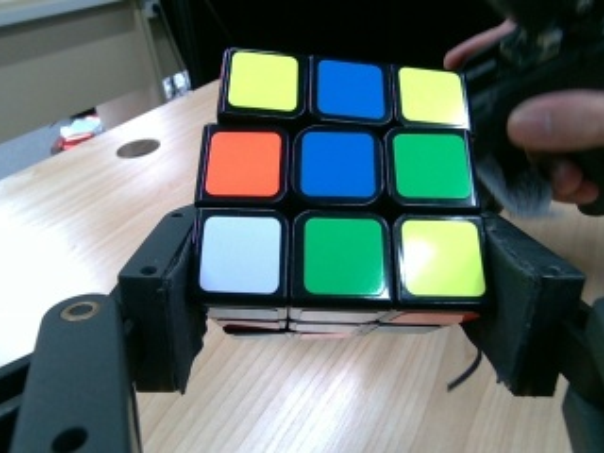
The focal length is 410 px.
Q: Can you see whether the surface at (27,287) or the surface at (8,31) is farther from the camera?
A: surface at (8,31)
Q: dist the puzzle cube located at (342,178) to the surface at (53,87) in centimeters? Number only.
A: 174.5
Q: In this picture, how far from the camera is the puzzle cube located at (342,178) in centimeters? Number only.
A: 9.1
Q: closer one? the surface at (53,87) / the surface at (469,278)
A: surface at (469,278)
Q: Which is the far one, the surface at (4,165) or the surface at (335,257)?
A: surface at (4,165)
